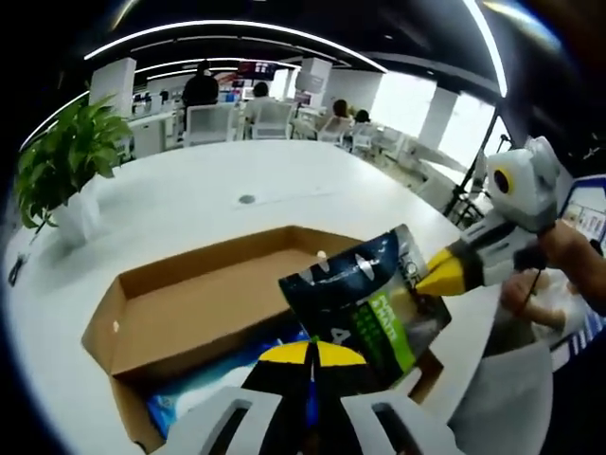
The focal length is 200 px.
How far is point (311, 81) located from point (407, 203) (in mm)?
3247

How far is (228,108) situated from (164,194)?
1.55 m

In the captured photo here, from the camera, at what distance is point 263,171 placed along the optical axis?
60.5 centimetres

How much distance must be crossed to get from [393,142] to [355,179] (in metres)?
3.98

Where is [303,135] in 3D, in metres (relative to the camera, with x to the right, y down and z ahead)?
(-0.160, -1.728, 2.680)

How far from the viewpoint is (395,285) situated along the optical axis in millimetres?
161

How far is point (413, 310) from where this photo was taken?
0.517 feet

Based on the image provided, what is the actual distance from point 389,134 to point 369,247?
15.096 feet

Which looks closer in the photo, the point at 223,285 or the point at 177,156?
the point at 223,285

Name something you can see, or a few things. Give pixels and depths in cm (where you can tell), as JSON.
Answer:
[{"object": "potted plant", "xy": [66, 175]}, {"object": "blue packet", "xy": [213, 384], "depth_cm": 14.3}, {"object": "open brown cardboard shoe box", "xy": [180, 318], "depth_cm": 16.6}, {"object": "round white table", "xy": [218, 204], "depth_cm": 42.4}, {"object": "cable port", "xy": [247, 199]}]

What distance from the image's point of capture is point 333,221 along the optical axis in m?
0.47

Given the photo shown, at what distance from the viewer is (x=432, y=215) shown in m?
0.66

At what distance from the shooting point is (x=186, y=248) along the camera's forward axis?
30.9 cm

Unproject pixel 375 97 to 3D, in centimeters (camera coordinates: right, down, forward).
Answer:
(161.8, -400.9, 397.5)

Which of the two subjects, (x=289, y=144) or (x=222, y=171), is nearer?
(x=222, y=171)

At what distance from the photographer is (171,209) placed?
37.6 cm

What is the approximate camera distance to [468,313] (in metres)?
0.34

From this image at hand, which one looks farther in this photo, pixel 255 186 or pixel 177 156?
pixel 177 156
